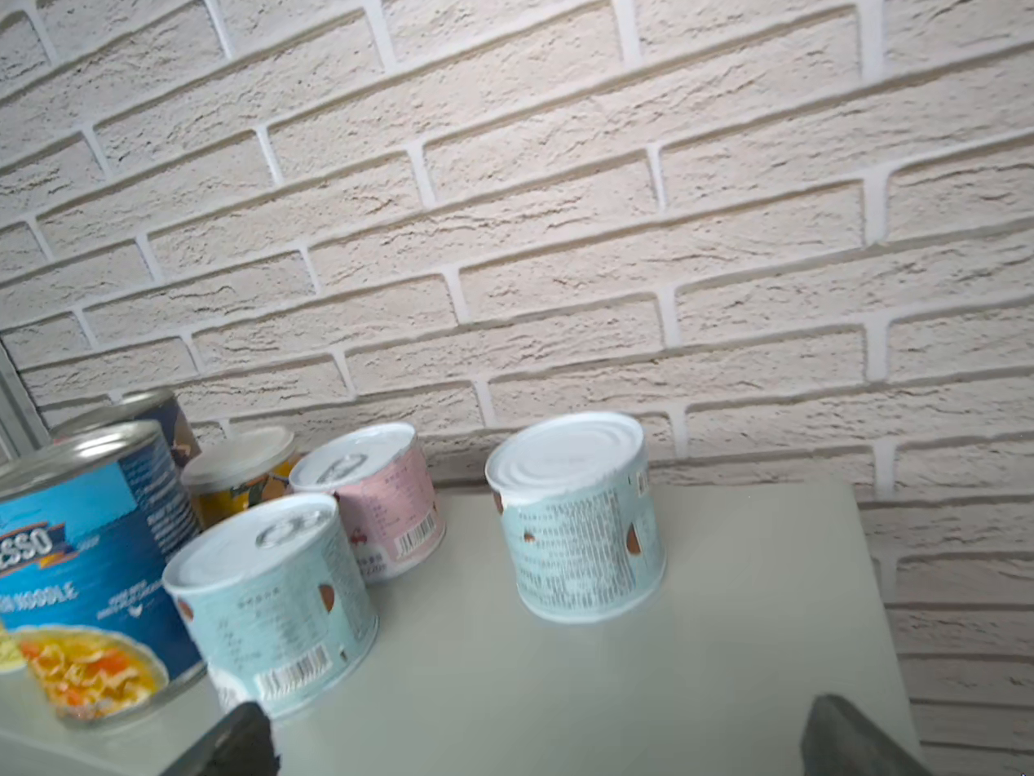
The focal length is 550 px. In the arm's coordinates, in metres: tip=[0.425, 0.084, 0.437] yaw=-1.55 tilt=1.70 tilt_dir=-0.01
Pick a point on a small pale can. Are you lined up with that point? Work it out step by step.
Small pale can: at (267, 591)
Spot straight below the gripper: below the picture
Error right in the picture ≈ -0.119 m
Error up in the picture ≈ 0.118 m
Picture right, in the arm's axes = (cos(yaw), sin(yaw)) = (cos(-1.55), sin(-1.55)) = (0.021, -1.000)
Picture up, in the arm's axes = (-sin(yaw), cos(yaw)) = (1.000, 0.021)
Move = error right · picture right + error up · picture up = -0.119 · (0.021, -1.000) + 0.118 · (1.000, 0.021) = (0.116, 0.121) m
Goal = tip + move = (0.425, 0.084) + (0.116, 0.121) = (0.541, 0.205) m
Length of the move = √(0.116² + 0.121²) = 0.168 m
Lined up (within 0.02 m)? 0.168 ≥ 0.02, so no
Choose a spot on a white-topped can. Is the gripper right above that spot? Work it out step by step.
White-topped can: at (572, 468)
Spot straight below the gripper: below the picture
Error right in the picture ≈ 0.012 m
Error up in the picture ≈ 0.149 m
Picture right, in the arm's axes = (cos(yaw), sin(yaw)) = (cos(-1.55), sin(-1.55)) = (0.021, -1.000)
Picture up, in the arm's axes = (-sin(yaw), cos(yaw)) = (1.000, 0.021)
Move = error right · picture right + error up · picture up = 0.012 · (0.021, -1.000) + 0.149 · (1.000, 0.021) = (0.149, -0.009) m
Goal = tip + move = (0.425, 0.084) + (0.149, -0.009) = (0.574, 0.075) m
Length of the move = √(0.149² + (-0.009)²) = 0.149 m
Lined up (within 0.02 m)? 0.149 ≥ 0.02, so no
